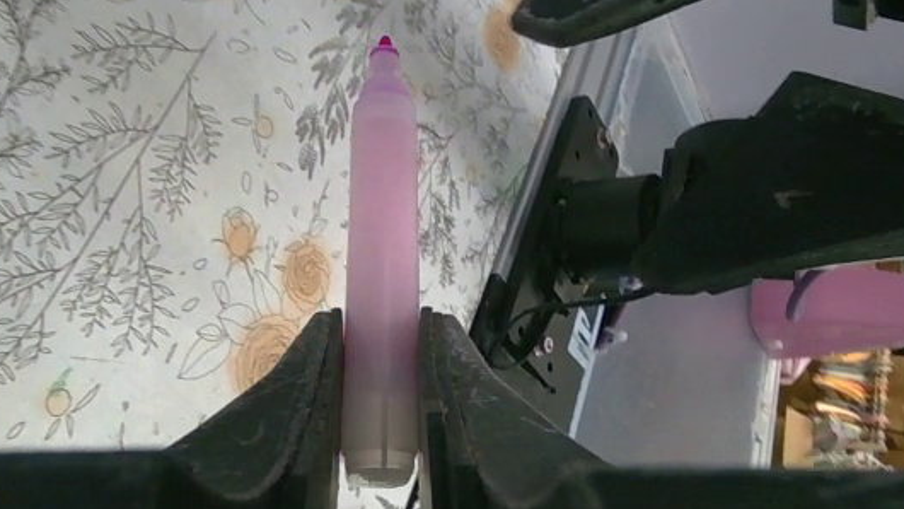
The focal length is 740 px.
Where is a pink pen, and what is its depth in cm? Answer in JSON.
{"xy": [379, 351], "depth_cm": 13.1}
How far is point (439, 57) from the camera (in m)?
0.401
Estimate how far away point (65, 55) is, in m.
0.240
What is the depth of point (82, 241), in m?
0.240
